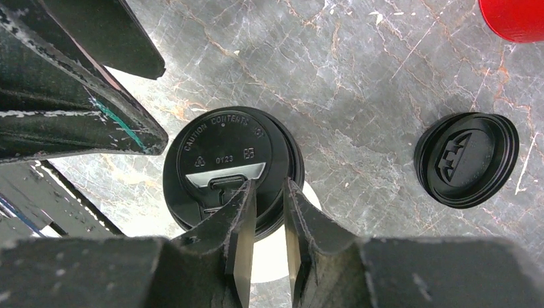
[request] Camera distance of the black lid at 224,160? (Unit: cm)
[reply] 17.1
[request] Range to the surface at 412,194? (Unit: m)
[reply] 0.305
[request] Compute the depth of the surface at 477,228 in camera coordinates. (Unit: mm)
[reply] 321
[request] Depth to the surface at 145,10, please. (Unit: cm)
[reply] 24.3
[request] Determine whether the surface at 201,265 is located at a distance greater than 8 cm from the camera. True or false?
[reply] False
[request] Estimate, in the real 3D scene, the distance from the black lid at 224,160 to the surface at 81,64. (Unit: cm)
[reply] 9.3
